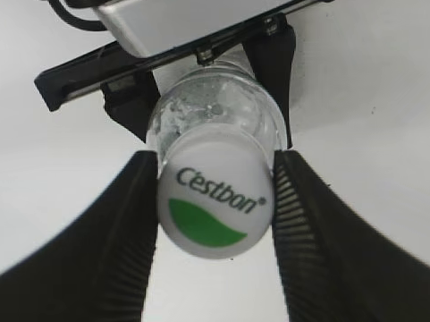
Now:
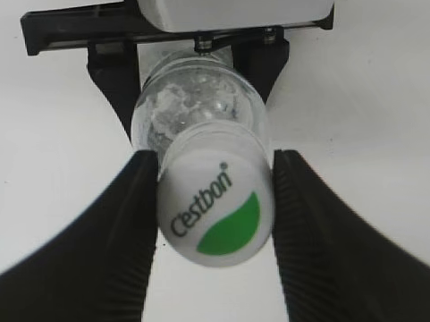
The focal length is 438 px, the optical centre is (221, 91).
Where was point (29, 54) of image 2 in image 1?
[51, 109]
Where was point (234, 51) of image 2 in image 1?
[246, 51]
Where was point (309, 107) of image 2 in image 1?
[340, 84]
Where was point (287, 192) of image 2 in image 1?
on the gripper
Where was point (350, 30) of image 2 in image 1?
out of view
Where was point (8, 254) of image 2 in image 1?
hidden
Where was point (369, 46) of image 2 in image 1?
[384, 5]
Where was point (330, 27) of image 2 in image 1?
out of view
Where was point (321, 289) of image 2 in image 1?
on the gripper
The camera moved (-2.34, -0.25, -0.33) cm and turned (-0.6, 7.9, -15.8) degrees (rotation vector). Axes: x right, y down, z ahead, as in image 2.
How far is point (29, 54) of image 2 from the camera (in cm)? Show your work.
Same point in image 1: (51, 109)
Lens distortion: small
With the camera's turn undone = (51, 109) rotated by (0.6, -7.9, 15.8) degrees = (-20, 47)
Shift in x = -20 - 29 = -49 px
Pixels from centre = -20 - 221 = -241 px
Depth = (focal length × move right - pixels from centre × move ahead) / shift = (438 × (-2.34) - (-241) × (-0.33)) / (-49) = (-1024.92 - 79.53) / (-49) = -1104.45 / (-49) = 22.5 cm
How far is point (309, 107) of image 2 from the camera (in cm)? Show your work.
Same point in image 1: (340, 84)
Lens distortion: small
With the camera's turn undone = (340, 84) rotated by (0.6, -7.9, 15.8) degrees = (276, 103)
Shift in x = 276 - 309 = -33 px
Pixels from centre = 276 - 221 = 55 px
Depth = (focal length × move right - pixels from centre × move ahead) / shift = (438 × (-2.34) - 55 × (-0.33)) / (-33) = (-1024.92 - (-18.15)) / (-33) = -1006.77 / (-33) = 30.5 cm
